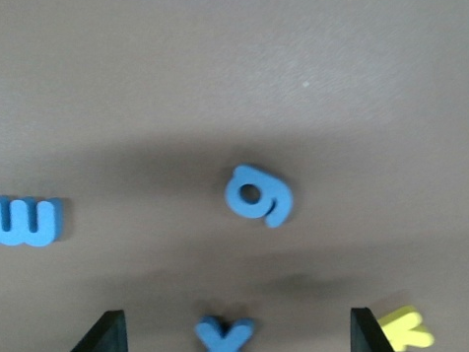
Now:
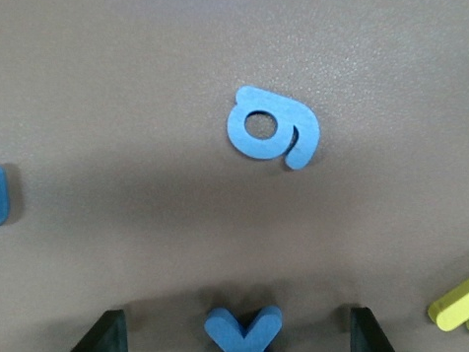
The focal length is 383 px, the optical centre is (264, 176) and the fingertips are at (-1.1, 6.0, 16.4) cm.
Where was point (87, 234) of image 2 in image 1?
[117, 253]
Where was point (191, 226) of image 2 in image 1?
[192, 256]
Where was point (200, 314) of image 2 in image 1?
[192, 318]
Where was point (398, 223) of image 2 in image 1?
[344, 269]
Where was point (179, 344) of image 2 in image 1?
[174, 338]
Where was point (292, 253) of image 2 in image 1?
[264, 284]
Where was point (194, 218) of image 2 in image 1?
[195, 251]
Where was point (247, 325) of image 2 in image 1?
[226, 330]
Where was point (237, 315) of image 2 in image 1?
[219, 322]
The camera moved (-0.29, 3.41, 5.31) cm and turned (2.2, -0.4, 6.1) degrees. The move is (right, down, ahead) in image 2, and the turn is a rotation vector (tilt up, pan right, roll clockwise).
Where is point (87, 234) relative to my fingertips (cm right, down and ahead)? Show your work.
Match in image 1: (117, 253)
Lens distortion: small
Corrected for the turn = (117, 253) rotated by (-2.2, 0.4, -6.1) degrees = (129, 283)
Parallax in y = 283 − 234 = 49 px
Pixels from centre = 283 − 176 = 107 px
Depth = (focal length × move down − pixels from centre × move ahead) ÷ parallax = (383 × 3.41 − 107 × 5.31) ÷ 49 = (1306.03 − 568.17) ÷ 49 = 737.86 ÷ 49 = 15.1 cm
Right of the camera = (x − centre x) × depth ÷ focal length = (87 − 264) × 15.1 ÷ 383 = -7.0 cm
Down from the camera = (y − centre y) × depth ÷ focal length = (234 − 176) × 15.1 ÷ 383 = 2.3 cm
From the fingertips = (right, down, depth) − fingertips = (-7.0, 2.3, 15.1) − (-1.1, 6.0, 16.4) = (-5.9, -3.7, -1.3) cm
Between the fingers? no
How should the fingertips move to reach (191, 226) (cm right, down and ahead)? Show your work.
Match in image 1: (192, 256)
Lens distortion: small
Corrected for the turn = (192, 256) rotated by (-2.2, 0.4, -6.1) degrees = (204, 278)
Parallax in y = 278 − 226 = 52 px
Pixels from centre = 278 − 176 = 102 px
Depth = (focal length × move down − pixels from centre × move ahead) ÷ parallax = (383 × 3.41 − 102 × 5.31) ÷ 52 = (1306.03 − 541.62) ÷ 52 = 764.41 ÷ 52 = 14.7 cm
Right of the camera = (x − centre x) × depth ÷ focal length = (191 − 264) × 14.7 ÷ 383 = -2.8 cm
Down from the camera = (y − centre y) × depth ÷ focal length = (226 − 176) × 14.7 ÷ 383 = 1.9 cm
From the fingertips = (right, down, depth) − fingertips = (-2.8, 1.9, 14.7) − (-1.1, 6.0, 16.4) = (-1.7, -4.1, -1.7) cm
Between the fingers? no
